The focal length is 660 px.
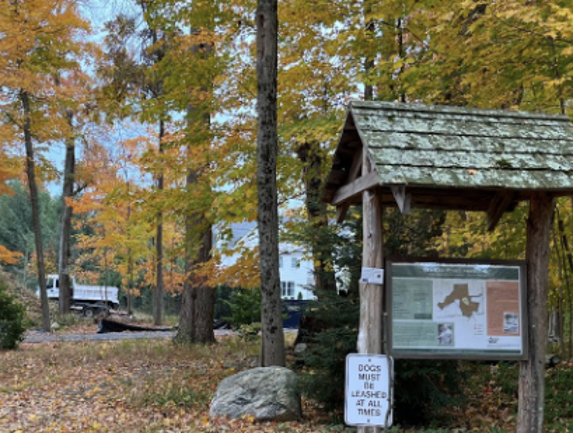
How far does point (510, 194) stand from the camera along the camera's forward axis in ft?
21.1

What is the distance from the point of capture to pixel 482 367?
11.4 m

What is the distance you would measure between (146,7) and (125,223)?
18.4 m

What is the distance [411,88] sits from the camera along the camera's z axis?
34.4 ft

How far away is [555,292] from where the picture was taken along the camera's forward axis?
15681 mm

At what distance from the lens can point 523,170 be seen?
5.76 m

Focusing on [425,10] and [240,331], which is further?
[240,331]

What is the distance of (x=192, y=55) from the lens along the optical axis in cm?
1221

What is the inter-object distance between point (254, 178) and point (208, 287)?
5897 millimetres

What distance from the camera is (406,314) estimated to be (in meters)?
5.82

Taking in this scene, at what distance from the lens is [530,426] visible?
5.79m

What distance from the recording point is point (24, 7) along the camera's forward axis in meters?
13.1

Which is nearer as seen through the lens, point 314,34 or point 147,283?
point 314,34

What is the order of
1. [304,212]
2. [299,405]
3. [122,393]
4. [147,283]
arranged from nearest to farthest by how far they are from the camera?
[299,405] < [122,393] < [304,212] < [147,283]

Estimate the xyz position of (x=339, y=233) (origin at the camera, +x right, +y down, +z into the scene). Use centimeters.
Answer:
(72, 25, 916)

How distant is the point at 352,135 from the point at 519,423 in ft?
9.89

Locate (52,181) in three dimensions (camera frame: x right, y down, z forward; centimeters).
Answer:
(-867, -128, 2394)

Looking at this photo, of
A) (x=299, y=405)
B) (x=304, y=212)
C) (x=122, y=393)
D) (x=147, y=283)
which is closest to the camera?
(x=299, y=405)

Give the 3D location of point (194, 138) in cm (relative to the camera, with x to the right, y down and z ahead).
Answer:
(-163, -135, 1151)

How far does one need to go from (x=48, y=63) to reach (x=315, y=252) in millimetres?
7580

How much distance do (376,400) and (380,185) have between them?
1818 millimetres

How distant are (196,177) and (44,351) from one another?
6353 mm
